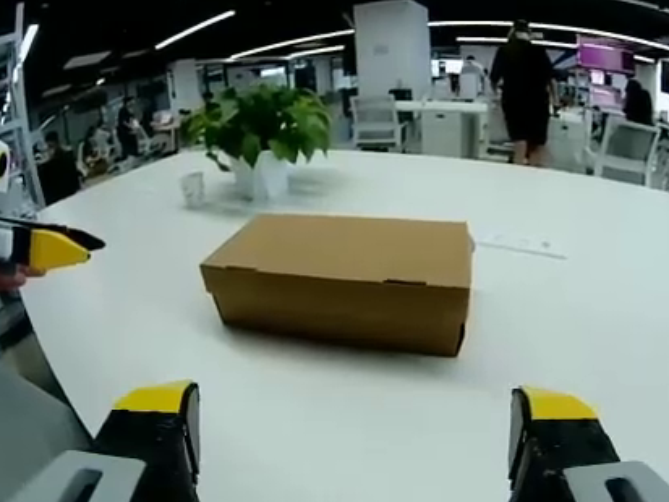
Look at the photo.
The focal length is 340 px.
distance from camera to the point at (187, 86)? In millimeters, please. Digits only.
5302
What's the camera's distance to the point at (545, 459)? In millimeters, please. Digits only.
61
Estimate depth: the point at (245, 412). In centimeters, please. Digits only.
29.8
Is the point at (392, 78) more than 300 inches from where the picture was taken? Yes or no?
no
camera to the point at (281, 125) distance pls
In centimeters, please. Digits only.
75.8
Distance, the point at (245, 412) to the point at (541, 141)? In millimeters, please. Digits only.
2999
